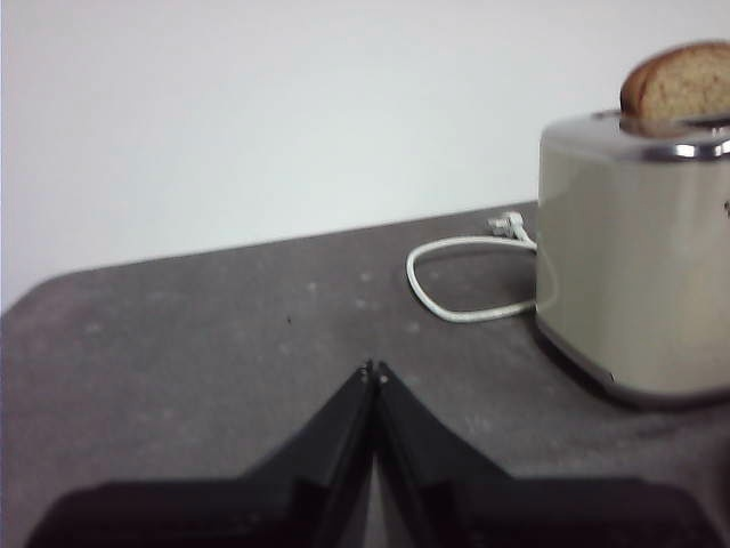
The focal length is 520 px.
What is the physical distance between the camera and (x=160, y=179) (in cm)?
72.4

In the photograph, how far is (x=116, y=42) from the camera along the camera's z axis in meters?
0.654

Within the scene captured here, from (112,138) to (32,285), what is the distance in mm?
246

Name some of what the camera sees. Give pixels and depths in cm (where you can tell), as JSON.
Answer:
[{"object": "toaster", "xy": [639, 275], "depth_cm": 31.1}, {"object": "white power cord", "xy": [457, 316]}]

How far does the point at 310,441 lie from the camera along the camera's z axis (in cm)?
9.1

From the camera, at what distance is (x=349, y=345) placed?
1.573 ft

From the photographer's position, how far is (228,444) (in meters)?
0.370

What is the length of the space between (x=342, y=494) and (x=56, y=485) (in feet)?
1.159

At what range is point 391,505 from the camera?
10.0 centimetres

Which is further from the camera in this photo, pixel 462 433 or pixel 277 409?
pixel 277 409

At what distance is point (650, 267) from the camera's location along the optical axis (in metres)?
0.305

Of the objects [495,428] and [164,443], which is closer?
[495,428]

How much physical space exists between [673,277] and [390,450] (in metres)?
0.269

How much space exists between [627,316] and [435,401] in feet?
0.481

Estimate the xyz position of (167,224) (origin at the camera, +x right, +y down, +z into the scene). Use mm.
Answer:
(-297, -72, 748)

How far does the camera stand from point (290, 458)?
85 millimetres

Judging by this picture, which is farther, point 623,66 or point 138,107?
point 623,66

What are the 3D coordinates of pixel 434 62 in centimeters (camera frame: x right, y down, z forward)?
(8.6, -30.2, 73.8)
